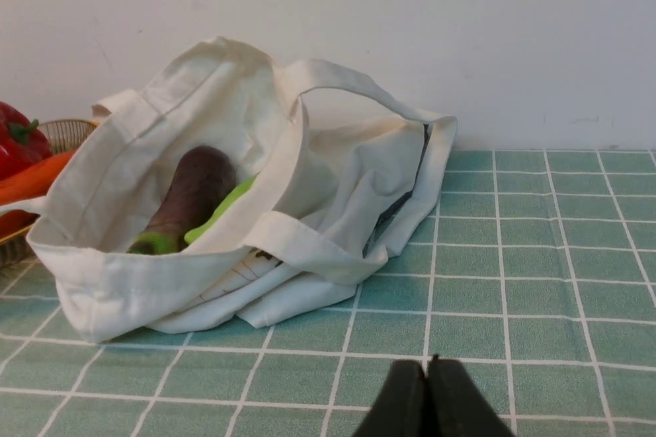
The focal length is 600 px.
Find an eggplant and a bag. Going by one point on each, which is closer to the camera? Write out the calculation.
Eggplant: at (193, 188), depth ≈ 42.4 cm
Bag: at (136, 283), depth ≈ 33.8 cm
Comparison: 33.8 < 42.4
Closer: bag
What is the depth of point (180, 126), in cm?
45.6
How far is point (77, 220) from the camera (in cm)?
38.9
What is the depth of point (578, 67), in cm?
53.1
